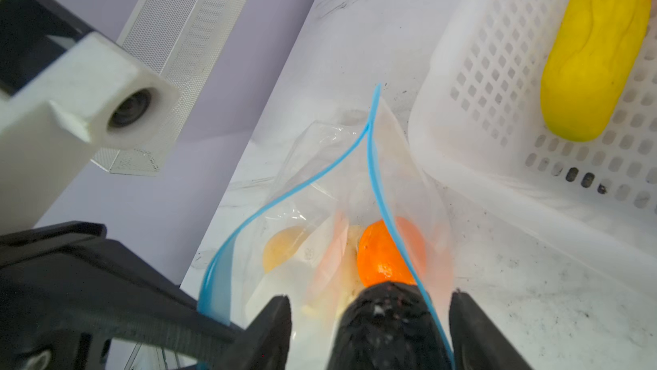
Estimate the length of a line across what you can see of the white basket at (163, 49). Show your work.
True span ≈ 15.2 cm
Opposite edges: (123, 29), (210, 73)
Span in pixels = √((210 − 123)² + (73 − 29)²) = 97 px
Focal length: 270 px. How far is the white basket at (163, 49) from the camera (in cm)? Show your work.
Depth = focal length × true span / span in pixels = 270 × 15.2 / 97 = 42.3 cm
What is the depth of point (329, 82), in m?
0.44
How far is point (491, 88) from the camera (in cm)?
19.7
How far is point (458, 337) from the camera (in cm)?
8.7
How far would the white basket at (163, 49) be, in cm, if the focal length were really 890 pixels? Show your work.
Depth = focal length × true span / span in pixels = 890 × 15.2 / 97 = 139.5 cm
